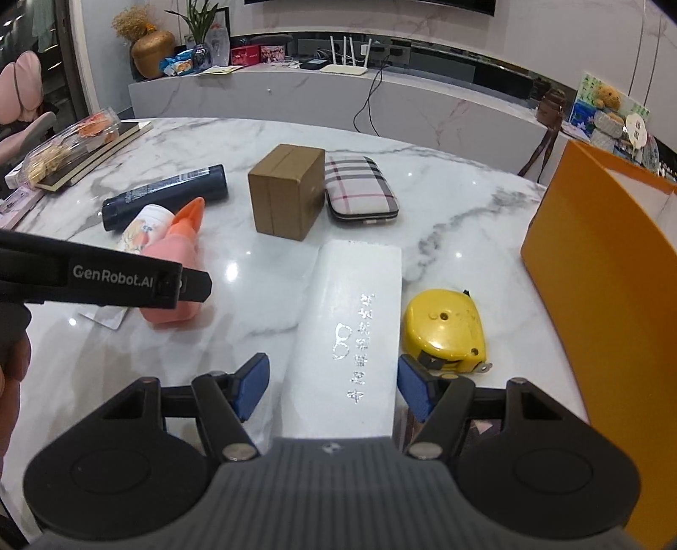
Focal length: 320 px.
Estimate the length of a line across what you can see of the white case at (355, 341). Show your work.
Physical size ~ 5.5 cm
Edge pixels: (297, 337), (398, 345)
Size in pixels = sqrt((398 - 297)**2 + (345 - 337)**2) = 101 px
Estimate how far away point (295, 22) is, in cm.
120.6
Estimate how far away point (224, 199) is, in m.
0.30
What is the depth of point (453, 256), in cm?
24.9
